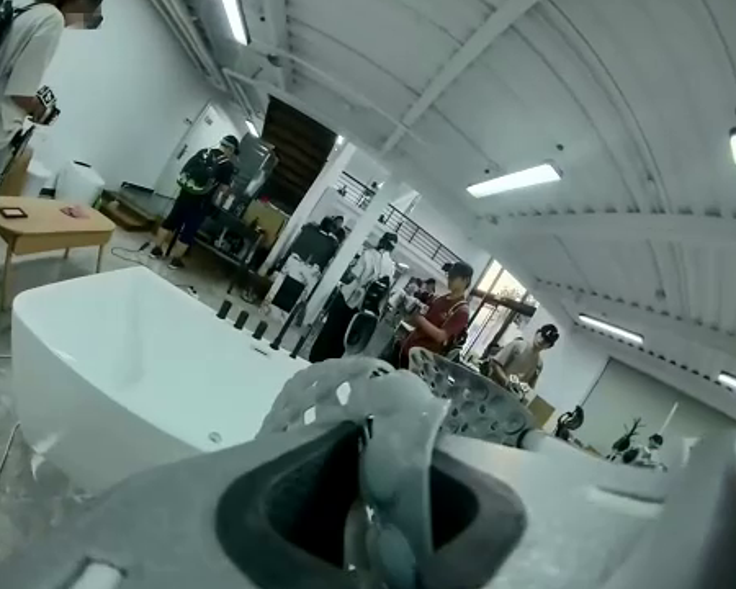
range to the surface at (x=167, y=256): 2.63 metres
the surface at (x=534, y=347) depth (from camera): 2.10 metres
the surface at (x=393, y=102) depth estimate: 2.49 metres
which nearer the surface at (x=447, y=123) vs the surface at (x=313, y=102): the surface at (x=447, y=123)
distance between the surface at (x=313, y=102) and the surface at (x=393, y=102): 1.35 metres
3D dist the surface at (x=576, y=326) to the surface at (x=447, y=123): 5.58 metres
